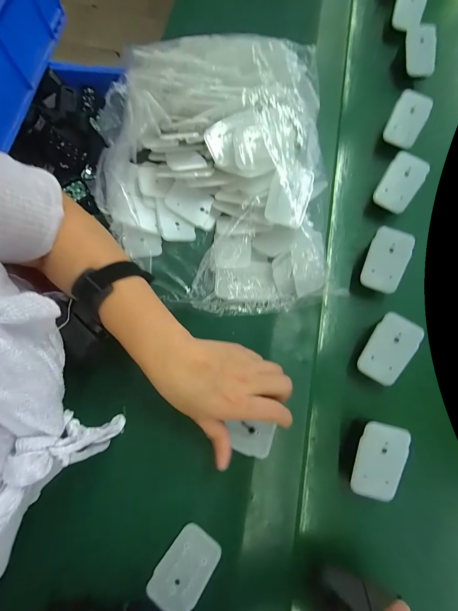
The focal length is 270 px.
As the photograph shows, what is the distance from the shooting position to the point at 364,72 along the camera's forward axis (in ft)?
1.57

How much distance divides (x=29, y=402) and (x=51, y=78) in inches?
27.48

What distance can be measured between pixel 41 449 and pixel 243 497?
192 mm

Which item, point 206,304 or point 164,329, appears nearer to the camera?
point 164,329

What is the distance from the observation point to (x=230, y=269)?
0.31m

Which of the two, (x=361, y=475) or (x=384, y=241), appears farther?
(x=384, y=241)

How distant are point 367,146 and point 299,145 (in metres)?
0.17

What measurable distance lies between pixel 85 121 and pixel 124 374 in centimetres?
54.0

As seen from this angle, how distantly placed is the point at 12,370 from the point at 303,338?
10.40 inches

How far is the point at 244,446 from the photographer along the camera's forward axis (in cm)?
28.4

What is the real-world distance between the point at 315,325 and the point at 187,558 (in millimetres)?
262

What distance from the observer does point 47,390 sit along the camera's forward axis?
0.18 m

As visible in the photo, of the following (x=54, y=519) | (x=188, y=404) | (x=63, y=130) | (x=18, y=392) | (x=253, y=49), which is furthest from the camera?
(x=63, y=130)

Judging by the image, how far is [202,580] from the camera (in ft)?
0.84

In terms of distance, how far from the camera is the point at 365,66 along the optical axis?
474 millimetres

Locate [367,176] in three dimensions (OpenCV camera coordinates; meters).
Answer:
(0.194, -0.180, 0.382)

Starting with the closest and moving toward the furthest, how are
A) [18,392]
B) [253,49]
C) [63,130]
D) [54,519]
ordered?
1. [18,392]
2. [54,519]
3. [253,49]
4. [63,130]

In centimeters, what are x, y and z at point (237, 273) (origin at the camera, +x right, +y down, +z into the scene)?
(1.0, -3.7, 31.5)

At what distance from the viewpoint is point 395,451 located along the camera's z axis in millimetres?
253

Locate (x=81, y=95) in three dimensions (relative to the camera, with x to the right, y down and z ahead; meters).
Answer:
(-0.317, -0.450, 0.589)

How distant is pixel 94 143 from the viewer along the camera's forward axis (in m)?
0.57

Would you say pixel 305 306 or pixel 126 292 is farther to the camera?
pixel 305 306

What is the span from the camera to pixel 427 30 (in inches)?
15.03
